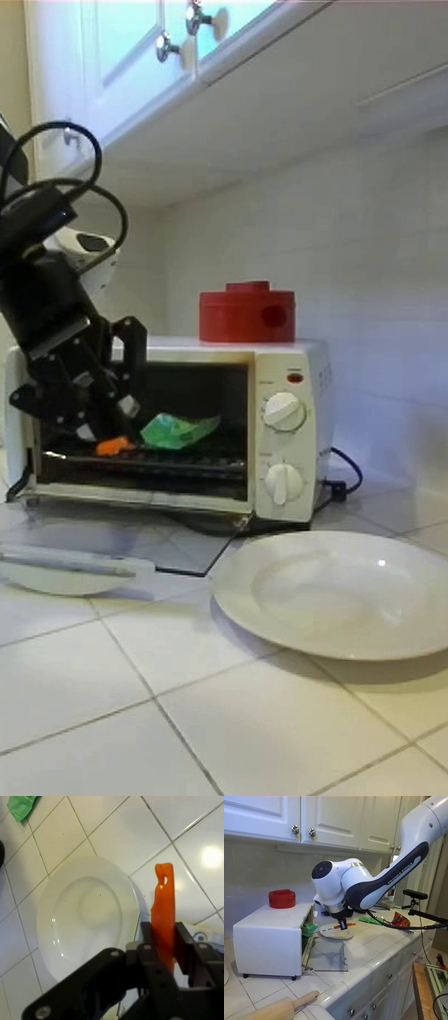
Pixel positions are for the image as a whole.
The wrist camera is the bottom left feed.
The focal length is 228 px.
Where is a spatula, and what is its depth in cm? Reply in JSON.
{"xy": [165, 904], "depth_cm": 15.8}
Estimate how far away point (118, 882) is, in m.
0.33
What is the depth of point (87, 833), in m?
0.40
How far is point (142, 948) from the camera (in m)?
0.13
